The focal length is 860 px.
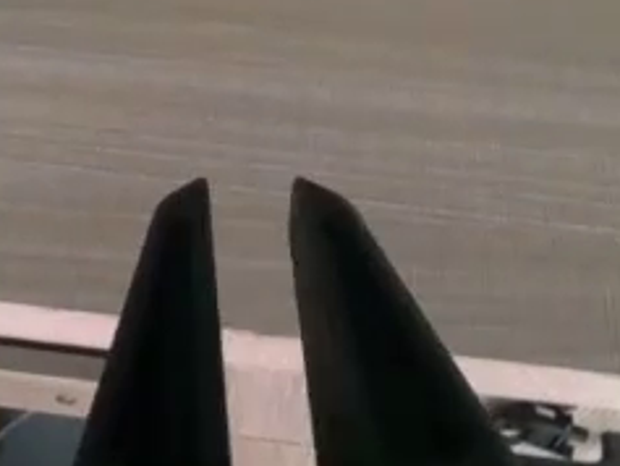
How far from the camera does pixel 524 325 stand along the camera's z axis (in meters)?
0.364

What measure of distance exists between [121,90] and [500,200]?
18.2 centimetres

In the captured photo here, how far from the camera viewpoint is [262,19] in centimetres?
44.6

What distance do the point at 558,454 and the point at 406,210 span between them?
12.9 centimetres

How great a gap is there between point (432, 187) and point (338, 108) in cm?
6.0

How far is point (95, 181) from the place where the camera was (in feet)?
1.224

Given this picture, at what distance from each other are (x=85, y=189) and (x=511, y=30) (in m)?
0.237

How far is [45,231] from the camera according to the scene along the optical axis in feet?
1.161

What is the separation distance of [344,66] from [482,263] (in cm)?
12.4

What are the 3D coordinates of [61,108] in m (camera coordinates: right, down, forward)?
(-0.118, -0.059, 0.394)

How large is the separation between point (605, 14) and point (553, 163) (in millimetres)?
112

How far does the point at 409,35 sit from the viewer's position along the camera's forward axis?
17.80 inches

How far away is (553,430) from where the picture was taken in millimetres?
390

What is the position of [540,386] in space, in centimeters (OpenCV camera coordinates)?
(9.0, 6.1, 36.1)

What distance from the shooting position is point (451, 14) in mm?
465

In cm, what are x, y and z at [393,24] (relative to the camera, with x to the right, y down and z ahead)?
(4.1, -10.7, 45.5)

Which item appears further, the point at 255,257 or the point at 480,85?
the point at 480,85

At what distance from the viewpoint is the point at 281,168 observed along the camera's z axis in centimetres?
39.1

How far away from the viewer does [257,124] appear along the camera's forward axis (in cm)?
40.5
